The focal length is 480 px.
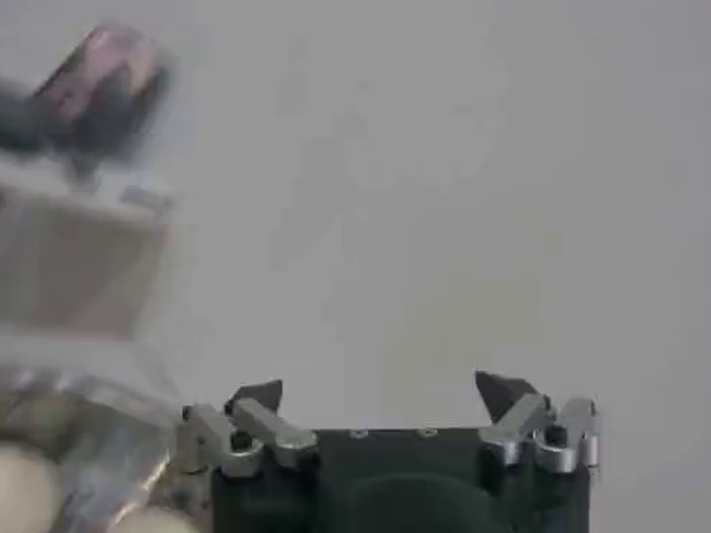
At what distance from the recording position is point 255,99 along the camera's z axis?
535 millimetres

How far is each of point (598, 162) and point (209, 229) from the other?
0.404 metres

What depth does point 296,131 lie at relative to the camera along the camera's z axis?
52.9cm

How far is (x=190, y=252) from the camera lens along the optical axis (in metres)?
0.526

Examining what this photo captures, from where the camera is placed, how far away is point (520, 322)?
1.498ft

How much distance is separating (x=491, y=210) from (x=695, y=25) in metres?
0.254

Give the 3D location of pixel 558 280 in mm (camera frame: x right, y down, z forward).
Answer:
(191, 13, 449)

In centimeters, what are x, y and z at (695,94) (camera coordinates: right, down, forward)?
(31.5, -15.9, 43.9)

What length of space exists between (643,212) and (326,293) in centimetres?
31.2

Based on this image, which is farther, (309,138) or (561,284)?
(309,138)

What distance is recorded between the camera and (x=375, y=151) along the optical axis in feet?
1.698

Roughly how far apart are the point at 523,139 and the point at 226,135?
319 millimetres

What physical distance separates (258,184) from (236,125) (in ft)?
0.234

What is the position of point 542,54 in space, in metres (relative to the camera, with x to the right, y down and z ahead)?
(0.195, -0.221, 0.501)

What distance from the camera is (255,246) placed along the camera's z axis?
52.9 cm

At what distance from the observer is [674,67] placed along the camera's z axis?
0.447m

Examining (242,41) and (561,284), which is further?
(242,41)

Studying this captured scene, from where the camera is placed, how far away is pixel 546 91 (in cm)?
49.2

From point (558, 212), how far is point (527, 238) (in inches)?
1.48

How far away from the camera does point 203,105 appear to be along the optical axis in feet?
1.769
